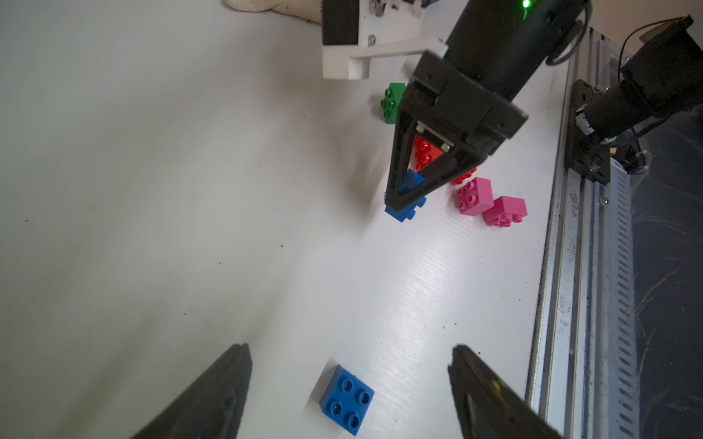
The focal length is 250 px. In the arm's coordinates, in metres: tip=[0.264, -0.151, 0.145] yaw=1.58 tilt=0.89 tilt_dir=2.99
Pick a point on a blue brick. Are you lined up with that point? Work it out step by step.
Blue brick: pixel (348, 397)
Where the gripper would land if lowered vertically: (319, 341)
Error right in the image: about 0.024 m
Error up in the image: about -0.037 m
Image right, in the arm's axes = (cos(yaw), sin(yaw)) = (cos(1.58), sin(1.58)) = (-0.009, 1.000)
Image up, in the arm's axes = (-sin(yaw), cos(yaw)) = (-1.000, -0.009)
Move = error right * image right + error up * image up = 0.024 * (-0.009, 1.000) + (-0.037) * (-1.000, -0.009) = (0.037, 0.024) m
Target = tip + move = (0.264, -0.151) + (0.037, 0.024) = (0.301, -0.127) m
Length of the move = sqrt(0.037^2 + 0.024^2) = 0.044 m
Lined up (within 0.02 m)? 0.044 >= 0.02, so no
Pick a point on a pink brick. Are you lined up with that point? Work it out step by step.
Pink brick: pixel (474, 195)
Where the gripper would land if lowered vertically: (319, 341)
Error right in the image: about 0.165 m
Error up in the image: about 0.139 m
Image right, in the arm's axes = (cos(yaw), sin(yaw)) = (cos(1.58), sin(1.58)) = (-0.009, 1.000)
Image up, in the arm's axes = (-sin(yaw), cos(yaw)) = (-1.000, -0.009)
Move = error right * image right + error up * image up = 0.165 * (-0.009, 1.000) + 0.139 * (-1.000, -0.009) = (-0.140, 0.164) m
Target = tip + move = (0.264, -0.151) + (-0.140, 0.164) = (0.124, 0.013) m
Length of the move = sqrt((-0.140)^2 + 0.164^2) = 0.216 m
Lined up (within 0.02 m)? 0.216 >= 0.02, so no
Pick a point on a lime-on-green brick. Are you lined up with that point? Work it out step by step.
Lime-on-green brick: pixel (386, 105)
Where the gripper would land if lowered vertically: (319, 341)
Error right in the image: about 0.069 m
Error up in the image: about 0.248 m
Image right, in the arm's axes = (cos(yaw), sin(yaw)) = (cos(1.58), sin(1.58)) = (-0.009, 1.000)
Image up, in the arm's axes = (-sin(yaw), cos(yaw)) = (-1.000, -0.009)
Move = error right * image right + error up * image up = 0.069 * (-0.009, 1.000) + 0.248 * (-1.000, -0.009) = (-0.249, 0.067) m
Target = tip + move = (0.264, -0.151) + (-0.249, 0.067) = (0.015, -0.084) m
Length of the move = sqrt((-0.249)^2 + 0.067^2) = 0.258 m
Lined up (within 0.02 m)? 0.258 >= 0.02, so no
